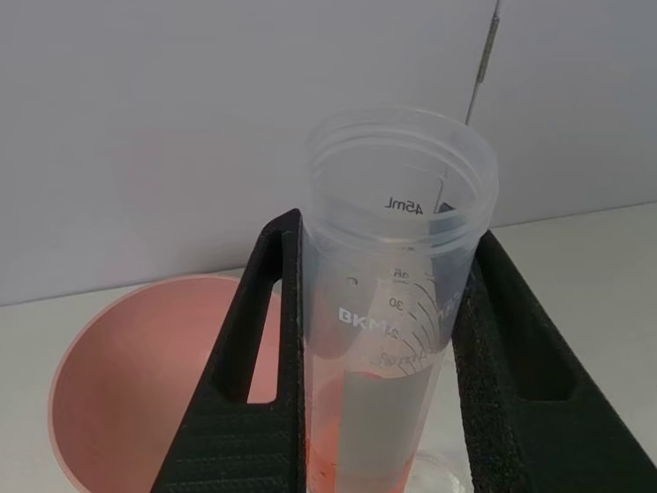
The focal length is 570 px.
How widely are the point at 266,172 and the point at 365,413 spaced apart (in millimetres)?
297

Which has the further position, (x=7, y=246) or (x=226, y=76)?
(x=7, y=246)

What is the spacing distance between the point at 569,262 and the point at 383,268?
43.8 cm

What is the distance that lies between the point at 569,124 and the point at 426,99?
0.130 meters

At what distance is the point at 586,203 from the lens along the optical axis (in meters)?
0.521

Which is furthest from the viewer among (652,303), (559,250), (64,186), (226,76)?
(559,250)

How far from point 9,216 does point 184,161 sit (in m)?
0.120

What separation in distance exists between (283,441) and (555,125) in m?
0.425

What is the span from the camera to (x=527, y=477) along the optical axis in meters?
0.067

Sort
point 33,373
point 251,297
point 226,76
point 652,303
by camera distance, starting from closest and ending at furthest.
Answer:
1. point 251,297
2. point 226,76
3. point 33,373
4. point 652,303

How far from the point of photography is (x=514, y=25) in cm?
36.2

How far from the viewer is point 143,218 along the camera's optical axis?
1.321ft

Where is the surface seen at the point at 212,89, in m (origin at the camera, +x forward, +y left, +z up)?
(0.342, 0.070, 0.094)

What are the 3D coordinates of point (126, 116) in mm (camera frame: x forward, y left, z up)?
(340, 121, 78)

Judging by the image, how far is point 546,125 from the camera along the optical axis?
43.6cm

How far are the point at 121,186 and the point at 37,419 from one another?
0.538ft

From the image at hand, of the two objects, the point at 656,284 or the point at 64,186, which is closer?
the point at 64,186

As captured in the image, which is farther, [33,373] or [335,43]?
[33,373]

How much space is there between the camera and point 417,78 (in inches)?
14.71

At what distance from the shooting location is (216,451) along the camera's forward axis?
0.071 metres

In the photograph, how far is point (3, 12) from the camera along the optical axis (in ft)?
0.919

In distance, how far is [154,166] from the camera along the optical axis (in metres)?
0.371

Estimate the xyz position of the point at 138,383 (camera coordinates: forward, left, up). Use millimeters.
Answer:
(363, 122, -88)
